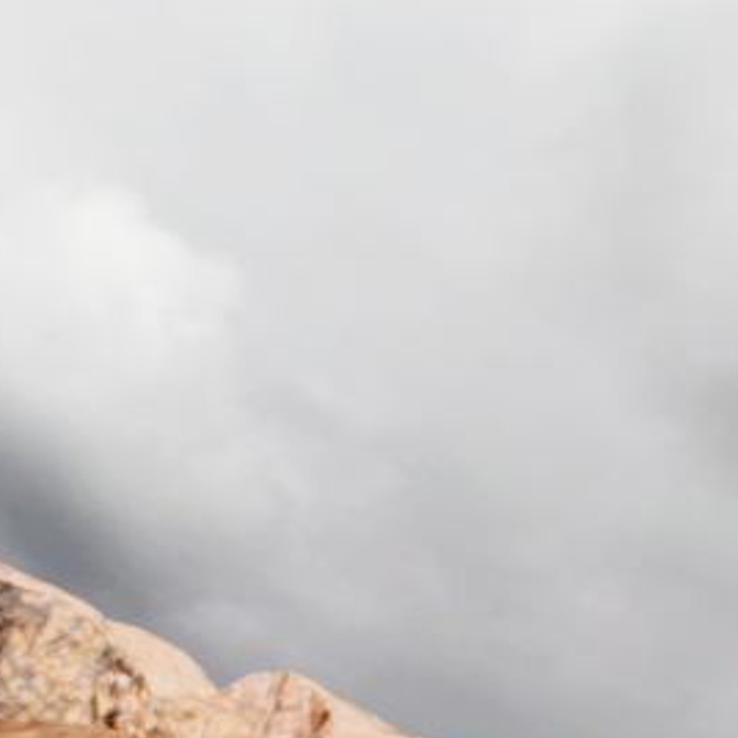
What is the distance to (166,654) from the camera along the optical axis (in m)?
55.5

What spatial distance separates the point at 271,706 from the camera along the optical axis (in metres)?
50.8

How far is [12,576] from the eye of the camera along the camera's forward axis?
126ft

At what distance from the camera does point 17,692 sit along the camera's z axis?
34.4 m

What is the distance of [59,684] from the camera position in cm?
3526

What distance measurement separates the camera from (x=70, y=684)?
116 feet
